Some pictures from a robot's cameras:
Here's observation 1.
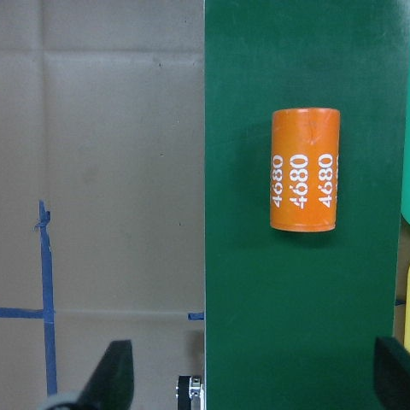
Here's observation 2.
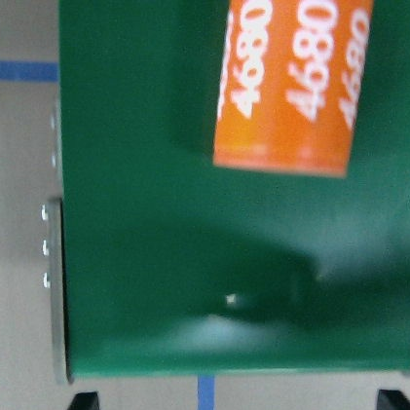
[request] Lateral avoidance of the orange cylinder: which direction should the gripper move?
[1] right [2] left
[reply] 2
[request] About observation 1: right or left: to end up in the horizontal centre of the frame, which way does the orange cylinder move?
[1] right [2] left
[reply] 2
